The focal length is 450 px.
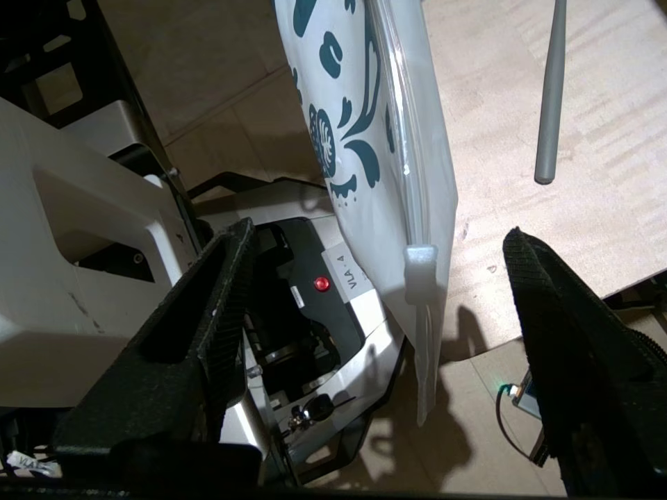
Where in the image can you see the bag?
(376, 138)

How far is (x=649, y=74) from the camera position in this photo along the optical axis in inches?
10.40

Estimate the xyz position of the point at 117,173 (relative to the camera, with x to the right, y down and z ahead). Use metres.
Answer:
(-0.165, -0.058, 0.347)

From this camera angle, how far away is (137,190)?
369 millimetres

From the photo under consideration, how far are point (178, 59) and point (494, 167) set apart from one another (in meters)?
1.200

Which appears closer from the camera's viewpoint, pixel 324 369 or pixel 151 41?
pixel 324 369

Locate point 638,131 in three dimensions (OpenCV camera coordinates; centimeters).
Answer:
(18.1, -7.0, 26.1)

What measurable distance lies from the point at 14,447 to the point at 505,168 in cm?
45.6

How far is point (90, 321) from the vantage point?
8.98 inches

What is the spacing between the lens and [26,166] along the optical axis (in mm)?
239

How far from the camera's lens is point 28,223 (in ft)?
0.714

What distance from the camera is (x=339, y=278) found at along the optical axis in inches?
31.84

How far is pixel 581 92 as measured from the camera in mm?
270

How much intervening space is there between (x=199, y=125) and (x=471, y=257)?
1078 mm

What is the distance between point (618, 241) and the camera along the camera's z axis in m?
0.253

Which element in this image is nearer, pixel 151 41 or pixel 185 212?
pixel 185 212

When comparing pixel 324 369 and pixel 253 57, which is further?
pixel 253 57

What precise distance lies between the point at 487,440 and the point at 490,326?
0.808 m
